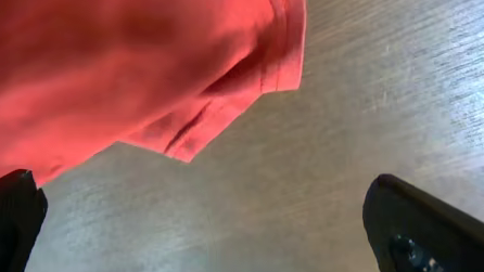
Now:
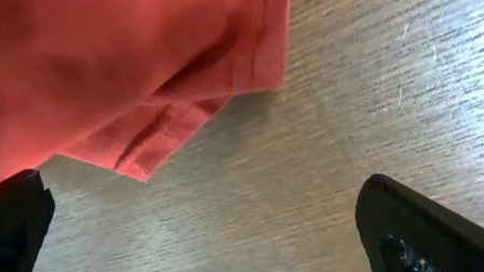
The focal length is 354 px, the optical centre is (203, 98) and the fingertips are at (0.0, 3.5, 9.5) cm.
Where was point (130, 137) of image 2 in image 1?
[180, 126]
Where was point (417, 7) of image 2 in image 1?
[395, 32]
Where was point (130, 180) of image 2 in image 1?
[177, 161]
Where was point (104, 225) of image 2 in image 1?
[149, 202]
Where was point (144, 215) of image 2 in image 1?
[184, 192]
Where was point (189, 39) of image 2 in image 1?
[230, 52]
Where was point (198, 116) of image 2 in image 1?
[232, 110]
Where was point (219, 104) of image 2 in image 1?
[250, 101]
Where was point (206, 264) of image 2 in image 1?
[232, 236]
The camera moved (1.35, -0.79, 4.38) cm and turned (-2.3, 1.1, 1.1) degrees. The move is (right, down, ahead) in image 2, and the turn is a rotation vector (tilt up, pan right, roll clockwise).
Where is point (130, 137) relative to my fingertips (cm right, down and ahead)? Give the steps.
Match in image 1: (180, 126)
Lens distortion: small
Corrected for the turn = (180, 126) rotated by (2.3, -1.1, -1.1) degrees = (174, 112)
Shift in x = 174 - 130 = 44 px
Pixels from centre = 174 - 203 = -29 px
Depth = (focal length * move right - pixels from centre * move ahead) / shift = (354 * 1.35 - (-29) * 4.38) / 44 = (477.9 - (-127.02)) / 44 = 604.92 / 44 = 13.7 cm
Right of the camera = (x - centre x) * depth / focal length = (130 - 203) * 13.7 / 354 = -2.8 cm
Down from the camera = (y - centre y) * depth / focal length = (137 - 98) * 13.7 / 354 = 1.5 cm
Offset = (right, down, depth) - fingertips = (-2.8, 1.5, 13.7) - (0.0, 3.5, 9.5) = (-2.8, -2.0, 4.2) cm
Between the fingers? no
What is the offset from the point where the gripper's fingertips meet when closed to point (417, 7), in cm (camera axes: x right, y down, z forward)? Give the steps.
Match in image 1: (395, 32)
Lens distortion: small
Corrected for the turn = (395, 32) rotated by (2.3, -1.1, -1.1) degrees = (386, 14)
Shift in x = 386 - 417 = -31 px
Pixels from centre = 386 - 203 = 183 px
Depth = (focal length * move right - pixels from centre * move ahead) / shift = (354 * 1.35 - 183 * 4.38) / (-31) = (477.9 - 801.54) / (-31) = -323.64 / (-31) = 10.4 cm
Right of the camera = (x - centre x) * depth / focal length = (417 - 203) * 10.4 / 354 = 6.3 cm
Down from the camera = (y - centre y) * depth / focal length = (7 - 98) * 10.4 / 354 = -2.7 cm
Offset = (right, down, depth) - fingertips = (6.3, -2.7, 10.4) - (0.0, 3.5, 9.5) = (6.3, -6.2, 0.9) cm
Between the fingers? no
